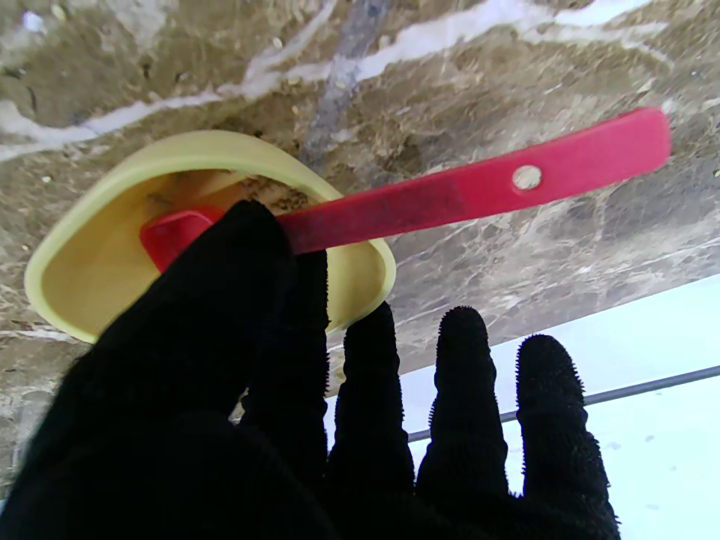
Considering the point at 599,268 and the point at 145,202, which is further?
the point at 599,268

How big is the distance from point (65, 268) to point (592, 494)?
0.505ft

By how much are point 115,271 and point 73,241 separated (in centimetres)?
2.0

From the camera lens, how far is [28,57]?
99 mm

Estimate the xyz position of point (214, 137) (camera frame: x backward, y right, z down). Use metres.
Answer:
(-0.115, -0.041, -0.037)

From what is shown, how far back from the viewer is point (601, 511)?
0.097 m

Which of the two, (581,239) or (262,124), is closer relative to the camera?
(262,124)

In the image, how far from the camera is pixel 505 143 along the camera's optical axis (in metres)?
0.156

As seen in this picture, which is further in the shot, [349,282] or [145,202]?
[349,282]

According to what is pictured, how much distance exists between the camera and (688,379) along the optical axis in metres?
0.370

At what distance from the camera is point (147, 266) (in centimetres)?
13.7

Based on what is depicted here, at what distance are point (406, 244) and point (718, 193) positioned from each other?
0.533ft

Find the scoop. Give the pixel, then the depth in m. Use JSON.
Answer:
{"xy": [467, 191], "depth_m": 0.092}

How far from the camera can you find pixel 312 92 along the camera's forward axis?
0.125 metres

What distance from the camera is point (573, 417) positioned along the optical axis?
0.368 feet

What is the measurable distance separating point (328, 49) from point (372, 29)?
0.043 ft

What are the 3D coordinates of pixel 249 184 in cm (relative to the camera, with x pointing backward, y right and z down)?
(-12.9, -3.5, -2.7)

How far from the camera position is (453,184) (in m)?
0.092
